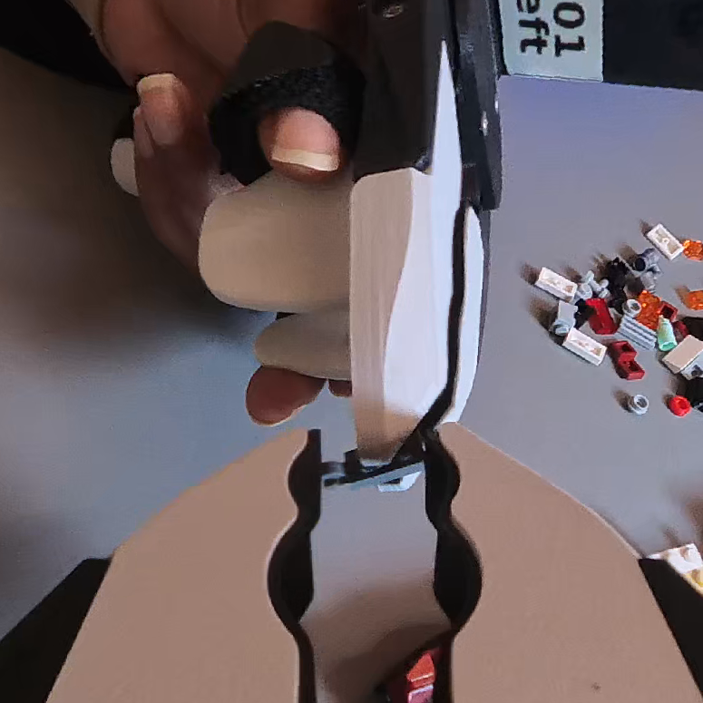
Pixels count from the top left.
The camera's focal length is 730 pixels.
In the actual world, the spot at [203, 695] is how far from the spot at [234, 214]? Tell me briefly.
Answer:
It comes to 0.120 metres.
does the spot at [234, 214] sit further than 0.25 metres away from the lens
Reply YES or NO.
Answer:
NO
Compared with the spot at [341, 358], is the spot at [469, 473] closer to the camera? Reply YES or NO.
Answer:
YES
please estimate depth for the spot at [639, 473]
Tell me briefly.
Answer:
It's 0.260 metres away.
